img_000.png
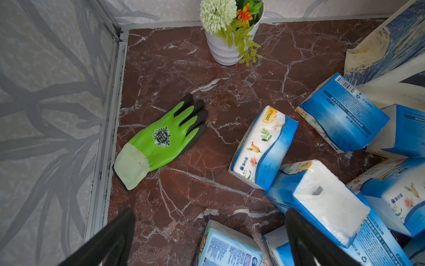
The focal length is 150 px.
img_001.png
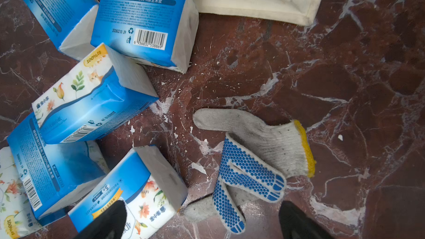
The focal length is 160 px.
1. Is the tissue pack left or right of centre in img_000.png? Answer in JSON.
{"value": "right"}
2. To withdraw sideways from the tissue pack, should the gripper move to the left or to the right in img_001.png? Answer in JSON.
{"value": "right"}
